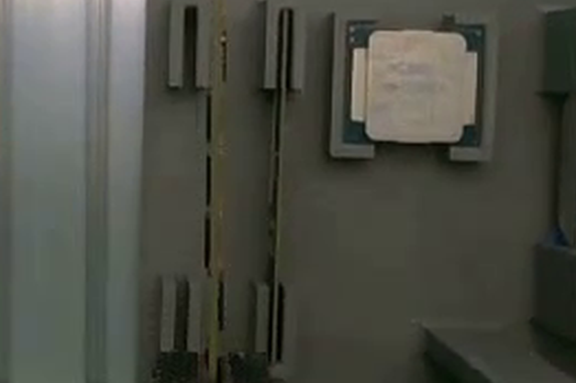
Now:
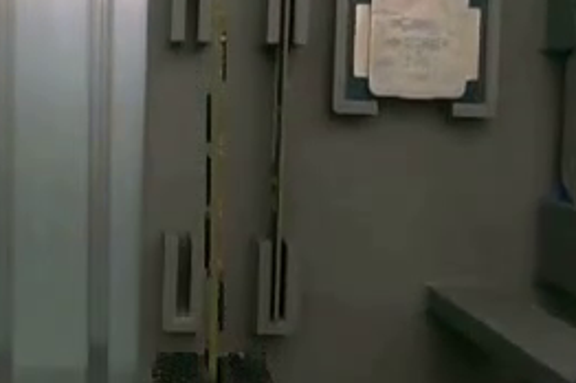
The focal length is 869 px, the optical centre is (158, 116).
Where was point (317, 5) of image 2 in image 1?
[314, 48]
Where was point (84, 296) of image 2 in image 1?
[82, 337]
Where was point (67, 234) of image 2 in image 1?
[64, 275]
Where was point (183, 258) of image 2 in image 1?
[181, 302]
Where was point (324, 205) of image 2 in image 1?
[321, 247]
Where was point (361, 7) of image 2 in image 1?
[358, 51]
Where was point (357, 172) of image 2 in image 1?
[354, 214]
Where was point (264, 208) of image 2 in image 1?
[262, 250]
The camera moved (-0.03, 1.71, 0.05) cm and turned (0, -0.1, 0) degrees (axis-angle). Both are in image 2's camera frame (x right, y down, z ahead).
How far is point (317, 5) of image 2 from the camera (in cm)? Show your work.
In image 1: (314, 48)
Lens distortion: small
Without the rotation = (314, 48) rotated by (0, 0.1, 0) degrees = (316, 48)
Parallax in y = 48 - 5 = 43 px
Pixels from centre = 48 - 116 = -68 px
Depth = (focal length · move down - pixels from centre · move ahead) / parallax = (869 · 1.71 - (-68) · 0.05) / 43 = (1485.99 - (-3.4)) / 43 = 1489.39 / 43 = 34.6 cm
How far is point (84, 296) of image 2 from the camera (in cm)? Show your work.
In image 1: (82, 337)
Lens distortion: small
Without the rotation = (82, 337) rotated by (0, 0.1, 0) degrees = (84, 337)
Parallax in y = 337 - 296 = 41 px
Pixels from centre = 337 - 116 = 221 px
Depth = (focal length · move down - pixels from centre · move ahead) / parallax = (869 · 1.71 - 221 · 0.05) / 41 = (1485.99 - 11.05) / 41 = 1474.94 / 41 = 36.0 cm
